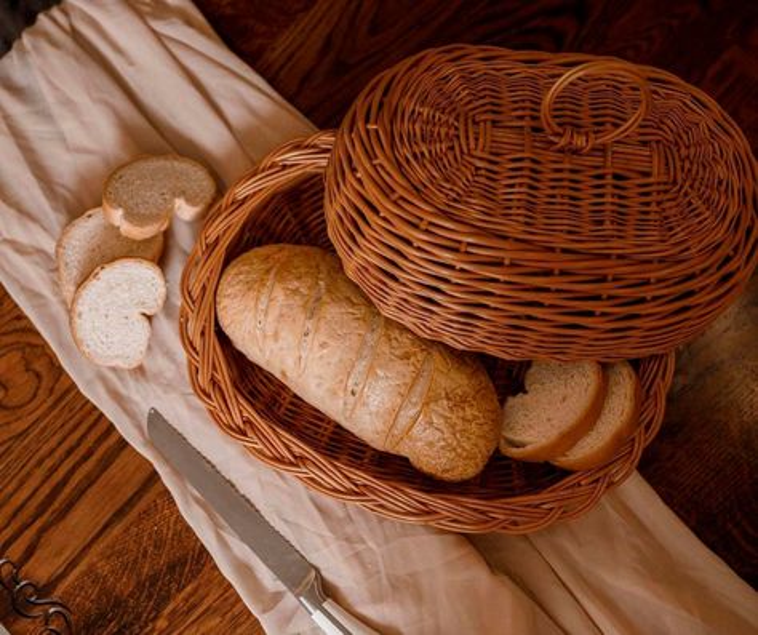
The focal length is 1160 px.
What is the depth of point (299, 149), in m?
0.941
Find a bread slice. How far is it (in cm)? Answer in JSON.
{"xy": [117, 311], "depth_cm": 100.1}
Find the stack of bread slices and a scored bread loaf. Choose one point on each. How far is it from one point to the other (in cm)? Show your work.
Stack of bread slices: at (127, 255), depth ≈ 103.5 cm
Scored bread loaf: at (357, 360), depth ≈ 89.2 cm
Gap in the image plane ≈ 22.7 cm
Depth gap = 103.5 - 89.2 = 14.3 cm
Straight-line distance = √(gap in the image plane² + depth gap²) = √(22.7² + 14.3²) = 26.8 cm
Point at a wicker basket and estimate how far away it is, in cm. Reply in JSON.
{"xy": [330, 445], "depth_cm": 95.7}
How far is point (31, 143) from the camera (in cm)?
109.0
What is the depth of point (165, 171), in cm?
103.3
